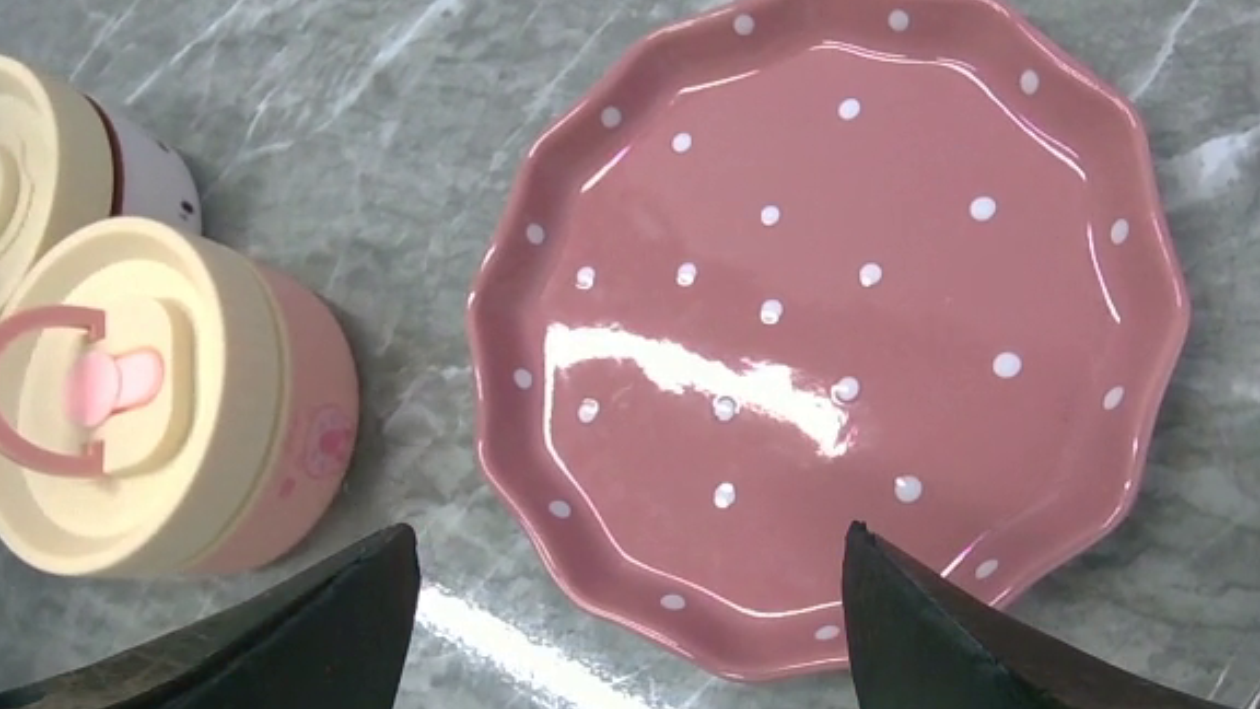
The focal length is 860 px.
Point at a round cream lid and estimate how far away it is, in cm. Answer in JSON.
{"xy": [125, 381], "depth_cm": 26.2}
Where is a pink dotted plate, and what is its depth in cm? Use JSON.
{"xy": [836, 265], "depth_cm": 24.4}
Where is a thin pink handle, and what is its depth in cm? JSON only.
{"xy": [62, 316], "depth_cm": 27.4}
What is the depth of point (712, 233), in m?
0.260
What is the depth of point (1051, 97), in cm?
22.1
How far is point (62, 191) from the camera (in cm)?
29.6
